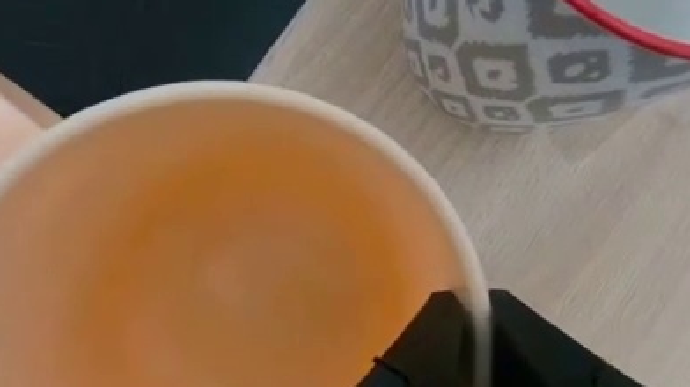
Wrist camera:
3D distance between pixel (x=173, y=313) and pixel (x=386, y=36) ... 11.0 cm
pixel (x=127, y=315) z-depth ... 13.4 cm
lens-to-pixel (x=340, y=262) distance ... 13.7 cm
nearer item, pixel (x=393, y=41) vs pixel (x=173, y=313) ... pixel (x=173, y=313)
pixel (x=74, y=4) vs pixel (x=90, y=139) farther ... pixel (x=74, y=4)
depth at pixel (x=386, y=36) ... 19.3 cm
